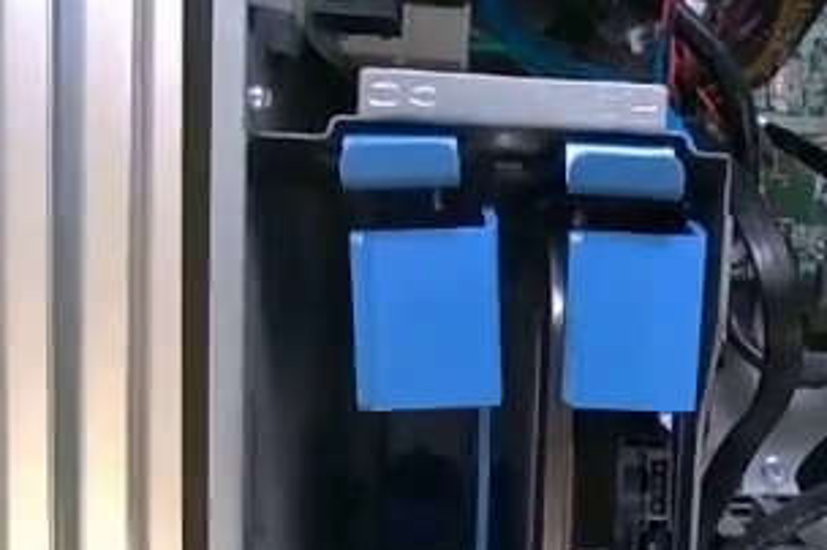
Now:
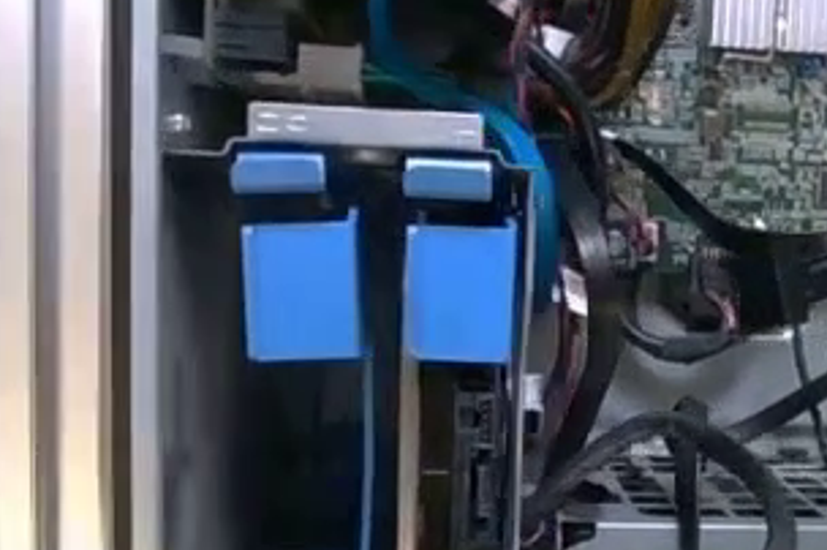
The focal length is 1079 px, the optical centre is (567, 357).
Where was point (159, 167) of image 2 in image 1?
[244, 152]
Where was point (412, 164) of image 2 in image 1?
[575, 151]
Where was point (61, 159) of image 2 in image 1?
[84, 150]
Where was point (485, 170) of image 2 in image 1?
[671, 158]
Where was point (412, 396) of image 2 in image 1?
[562, 455]
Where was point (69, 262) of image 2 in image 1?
[93, 271]
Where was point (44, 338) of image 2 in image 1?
[64, 360]
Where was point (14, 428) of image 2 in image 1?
[30, 464]
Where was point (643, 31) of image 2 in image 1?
out of view
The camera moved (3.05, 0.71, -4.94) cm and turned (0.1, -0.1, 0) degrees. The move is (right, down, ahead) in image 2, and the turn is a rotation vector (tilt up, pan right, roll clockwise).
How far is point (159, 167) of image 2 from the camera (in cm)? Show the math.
Same point in image 1: (244, 152)
Lens distortion: small
Corrected for the turn = (244, 152) rotated by (-0.1, 0.1, 0) degrees = (246, 154)
Disparity in x = 246 - 159 = 87 px
Pixels from centre = 246 - 567 = -321 px
Depth = (focal length * move right - pixels from centre * move ahead) / disparity = (1079 * 3.05 - (-321) * (-4.94)) / 87 = (3290.95 - 1585.74) / 87 = 1705.21 / 87 = 19.6 cm
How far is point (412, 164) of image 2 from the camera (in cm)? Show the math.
Same point in image 1: (575, 151)
Lens distortion: small
Corrected for the turn = (575, 151) rotated by (-0.1, 0.1, 0) degrees = (577, 153)
Disparity in x = 577 - 412 = 165 px
Pixels from centre = 577 - 567 = 10 px
Depth = (focal length * move right - pixels from centre * move ahead) / disparity = (1079 * 3.05 - 10 * (-4.94)) / 165 = (3290.95 - (-49.4)) / 165 = 3340.35 / 165 = 20.2 cm
